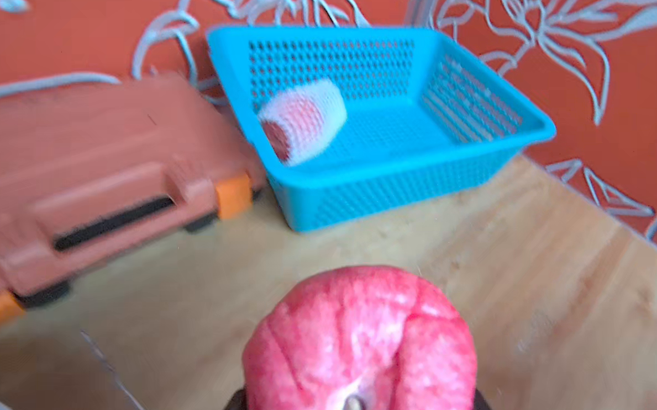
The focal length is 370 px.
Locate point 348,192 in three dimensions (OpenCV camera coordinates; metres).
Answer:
(0.020, -0.011, 0.342)

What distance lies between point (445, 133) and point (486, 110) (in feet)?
0.251

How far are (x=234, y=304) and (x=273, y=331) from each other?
0.843 feet

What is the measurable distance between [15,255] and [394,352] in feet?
0.946

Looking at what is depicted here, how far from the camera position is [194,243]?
36.2 cm

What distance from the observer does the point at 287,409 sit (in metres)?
0.074

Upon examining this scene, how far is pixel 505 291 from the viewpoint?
376 mm

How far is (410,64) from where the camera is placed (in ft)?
1.874

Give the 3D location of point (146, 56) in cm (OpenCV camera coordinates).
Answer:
(-20.4, -15.9, 43.9)

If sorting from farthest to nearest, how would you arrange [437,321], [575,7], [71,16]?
1. [575,7]
2. [71,16]
3. [437,321]

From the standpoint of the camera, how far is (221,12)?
465 millimetres

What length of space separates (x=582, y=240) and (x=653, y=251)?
0.106 metres

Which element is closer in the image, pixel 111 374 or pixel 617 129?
pixel 111 374

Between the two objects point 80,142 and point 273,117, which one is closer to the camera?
point 80,142

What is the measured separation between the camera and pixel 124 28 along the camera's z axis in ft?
1.343

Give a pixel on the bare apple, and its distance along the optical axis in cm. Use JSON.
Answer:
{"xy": [357, 394], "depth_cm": 7.8}

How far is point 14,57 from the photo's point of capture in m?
0.367

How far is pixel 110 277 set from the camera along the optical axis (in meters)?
0.328
